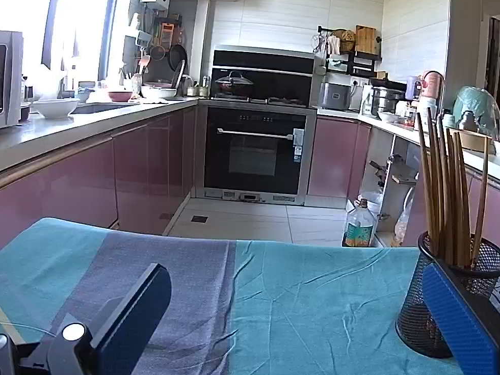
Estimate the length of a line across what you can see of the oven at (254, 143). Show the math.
Physical size ~ 73.1 cm
Edge pixels: (250, 201), (258, 104)
Size in the image = sqrt((258 - 250)**2 + (201 - 104)**2) = 97 px
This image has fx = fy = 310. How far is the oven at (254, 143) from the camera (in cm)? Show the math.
Depth = focal length * physical size / size in the image = 310 * 73.1 / 97 = 233.6 cm
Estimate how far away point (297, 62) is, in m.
2.51
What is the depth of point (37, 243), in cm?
26.6
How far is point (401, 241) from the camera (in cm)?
151.8
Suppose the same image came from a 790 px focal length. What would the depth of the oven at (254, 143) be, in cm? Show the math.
Depth = focal length * physical size / size in the image = 790 * 73.1 / 97 = 595.4 cm
